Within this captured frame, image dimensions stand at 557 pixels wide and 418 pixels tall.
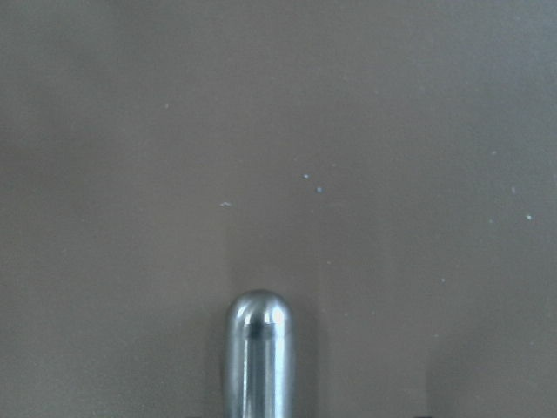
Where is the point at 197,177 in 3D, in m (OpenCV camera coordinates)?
(-0.030, -0.013, 0.152)

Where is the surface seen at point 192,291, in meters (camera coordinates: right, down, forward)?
(-0.033, 0.031, 0.155)

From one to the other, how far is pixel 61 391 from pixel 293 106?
143 millimetres

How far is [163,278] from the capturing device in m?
0.15

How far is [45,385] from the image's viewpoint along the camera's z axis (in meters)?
0.16

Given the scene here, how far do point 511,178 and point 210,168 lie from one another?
111mm

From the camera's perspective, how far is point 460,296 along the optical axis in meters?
0.15

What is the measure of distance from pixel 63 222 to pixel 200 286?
5.8 cm

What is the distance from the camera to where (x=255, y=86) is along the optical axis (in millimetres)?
148

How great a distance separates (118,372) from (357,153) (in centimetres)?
12.5

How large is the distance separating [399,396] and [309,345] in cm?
4.0

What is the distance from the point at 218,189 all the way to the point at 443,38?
9.8 cm

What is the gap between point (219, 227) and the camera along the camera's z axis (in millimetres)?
153

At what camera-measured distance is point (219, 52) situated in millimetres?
148

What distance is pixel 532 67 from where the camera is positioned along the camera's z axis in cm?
14.5

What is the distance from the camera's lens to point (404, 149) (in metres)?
0.15

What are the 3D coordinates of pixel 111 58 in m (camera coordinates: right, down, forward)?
(-0.062, -0.056, 0.149)

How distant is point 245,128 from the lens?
0.491 ft
